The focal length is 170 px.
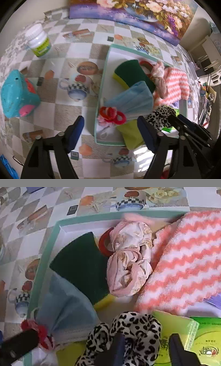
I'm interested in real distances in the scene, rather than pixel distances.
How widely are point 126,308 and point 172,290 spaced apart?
0.06 meters

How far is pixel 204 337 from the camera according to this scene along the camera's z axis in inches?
5.30

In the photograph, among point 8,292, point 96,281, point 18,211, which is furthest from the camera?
point 18,211

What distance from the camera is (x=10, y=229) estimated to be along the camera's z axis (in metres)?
0.37

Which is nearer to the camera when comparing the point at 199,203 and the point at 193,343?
the point at 193,343

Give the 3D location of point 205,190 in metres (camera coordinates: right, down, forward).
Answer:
(0.163, -0.166, 0.241)

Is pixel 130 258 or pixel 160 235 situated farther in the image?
pixel 160 235

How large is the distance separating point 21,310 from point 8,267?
0.12 metres

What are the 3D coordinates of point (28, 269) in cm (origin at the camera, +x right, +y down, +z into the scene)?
(-15.2, -1.7, 28.1)

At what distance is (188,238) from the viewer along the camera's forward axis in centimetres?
16.9

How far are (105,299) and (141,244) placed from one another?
0.07 meters

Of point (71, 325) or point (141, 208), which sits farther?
point (141, 208)

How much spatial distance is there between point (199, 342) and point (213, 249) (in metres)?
0.11

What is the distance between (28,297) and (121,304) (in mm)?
162

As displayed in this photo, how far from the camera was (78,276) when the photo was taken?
0.653 ft

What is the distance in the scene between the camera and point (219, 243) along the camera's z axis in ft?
0.54

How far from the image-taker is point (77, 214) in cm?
29.7

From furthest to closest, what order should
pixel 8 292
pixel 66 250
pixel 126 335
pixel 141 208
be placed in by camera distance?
1. pixel 8 292
2. pixel 141 208
3. pixel 66 250
4. pixel 126 335

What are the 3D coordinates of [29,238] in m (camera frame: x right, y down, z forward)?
(-0.173, -0.083, 0.317)

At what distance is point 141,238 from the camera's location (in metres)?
0.18

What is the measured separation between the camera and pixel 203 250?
0.546 feet

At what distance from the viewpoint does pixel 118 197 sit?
28.4cm
